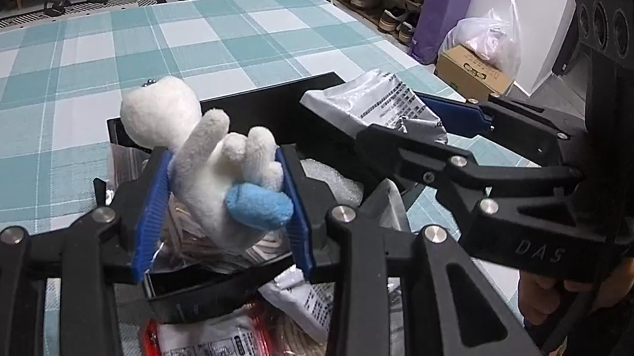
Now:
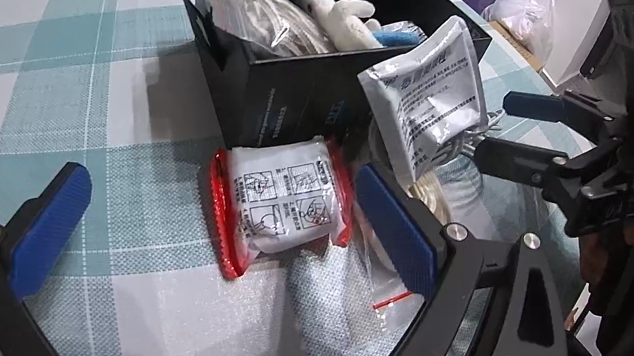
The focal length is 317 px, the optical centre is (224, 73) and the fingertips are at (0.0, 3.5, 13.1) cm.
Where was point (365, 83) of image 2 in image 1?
[267, 295]
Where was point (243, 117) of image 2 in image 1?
[163, 310]
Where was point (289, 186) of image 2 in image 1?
out of view
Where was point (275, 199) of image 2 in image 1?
out of view
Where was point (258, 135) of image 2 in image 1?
[179, 316]
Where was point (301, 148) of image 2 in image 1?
[221, 324]
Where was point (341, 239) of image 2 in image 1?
out of view
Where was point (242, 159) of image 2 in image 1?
[169, 336]
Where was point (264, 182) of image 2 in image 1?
out of view
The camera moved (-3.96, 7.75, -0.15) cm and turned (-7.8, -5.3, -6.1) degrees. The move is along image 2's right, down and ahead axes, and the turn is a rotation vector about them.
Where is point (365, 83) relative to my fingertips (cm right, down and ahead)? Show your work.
Match in image 1: (267, 295)
Lens distortion: too large to triangulate
Estimated depth ≈ 12.4 cm
Right of the camera ≈ 5.9 cm
Down from the camera ≈ 0.5 cm
Offset = (right, down, depth) − fingertips = (5.9, 0.5, 12.4) − (0.0, 3.5, 13.1) = (5.9, -3.0, -0.7) cm
Between the fingers? no
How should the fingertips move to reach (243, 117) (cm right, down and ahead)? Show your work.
Match in image 1: (163, 310)
Lens distortion: too large to triangulate
Estimated depth ≈ 13.7 cm
Right of the camera = (x − centre x) × depth ÷ focal length = (243 − 224) × 13.7 ÷ 317 = 0.8 cm
Down from the camera = (y − centre y) × depth ÷ focal length = (117 − 73) × 13.7 ÷ 317 = 1.9 cm
Offset = (right, down, depth) − fingertips = (0.8, 1.9, 13.7) − (0.0, 3.5, 13.1) = (0.8, -1.6, 0.6) cm
Between the fingers? maybe
